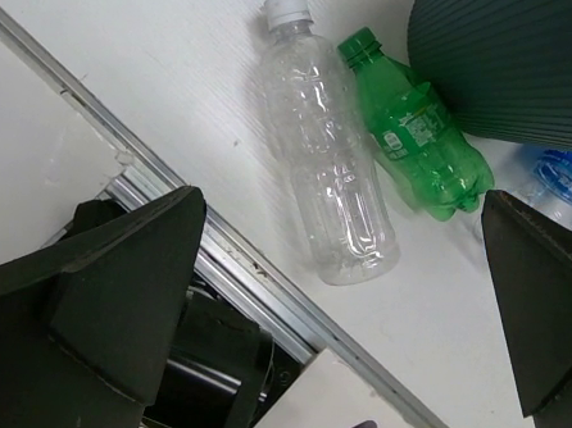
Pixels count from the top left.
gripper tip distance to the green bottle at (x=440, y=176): 239mm.
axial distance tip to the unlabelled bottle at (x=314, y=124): 149mm.
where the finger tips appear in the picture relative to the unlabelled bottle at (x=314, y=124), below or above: Below.
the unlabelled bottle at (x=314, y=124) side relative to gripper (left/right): Left.
